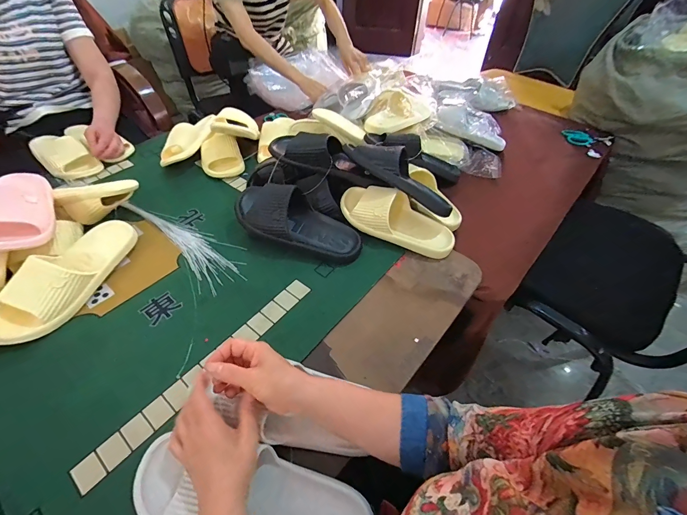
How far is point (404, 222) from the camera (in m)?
0.604
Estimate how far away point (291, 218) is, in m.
0.582
